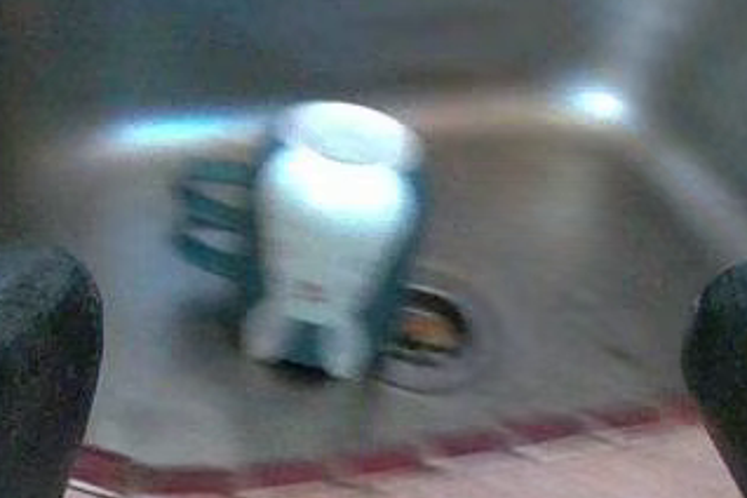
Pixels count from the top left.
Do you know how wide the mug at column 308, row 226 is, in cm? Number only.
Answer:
10.3
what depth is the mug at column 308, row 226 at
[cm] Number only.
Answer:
37.4
